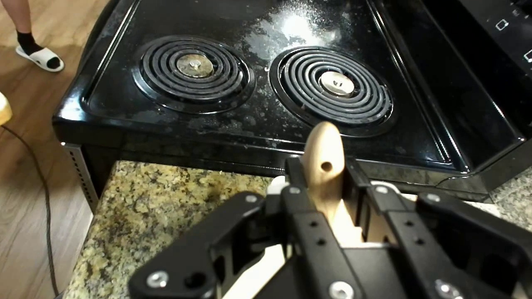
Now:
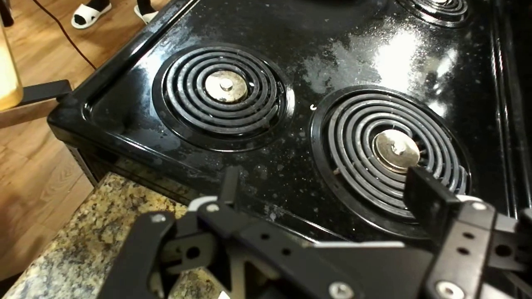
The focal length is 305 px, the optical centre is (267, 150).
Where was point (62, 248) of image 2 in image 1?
[106, 228]
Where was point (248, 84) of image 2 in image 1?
[212, 60]
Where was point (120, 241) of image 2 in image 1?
[154, 207]
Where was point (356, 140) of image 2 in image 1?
[308, 83]
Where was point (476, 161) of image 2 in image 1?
[388, 81]
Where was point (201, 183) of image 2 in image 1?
[211, 137]
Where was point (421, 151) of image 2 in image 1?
[353, 81]
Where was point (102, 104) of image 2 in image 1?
[96, 100]
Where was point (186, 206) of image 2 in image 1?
[196, 168]
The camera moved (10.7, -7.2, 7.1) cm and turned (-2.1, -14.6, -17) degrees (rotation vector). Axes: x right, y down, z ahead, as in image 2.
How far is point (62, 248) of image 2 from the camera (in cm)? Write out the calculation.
Match in image 1: (106, 228)
Lens distortion: small
Corrected for the turn = (106, 228) rotated by (2.1, 14.6, 17) degrees = (183, 175)
Shift in x = 183 - 62 = 121 px
Pixels from centre = 183 - 267 = -84 px
Depth = (focal length * move right - pixels from centre * move ahead) / shift = (305 * 10.7 - (-84) * 7.1) / 121 = (3263.5 - (-596.4)) / 121 = 3859.9 / 121 = 31.9 cm
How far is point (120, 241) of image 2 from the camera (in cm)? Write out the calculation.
Match in image 1: (154, 207)
Lens distortion: small
Corrected for the turn = (154, 207) rotated by (2.1, 14.6, 17) degrees = (227, 170)
Shift in x = 227 - 120 = 107 px
Pixels from centre = 227 - 267 = -40 px
Depth = (focal length * move right - pixels from centre * move ahead) / shift = (305 * 10.7 - (-40) * 7.1) / 107 = (3263.5 - (-284)) / 107 = 3547.5 / 107 = 33.2 cm
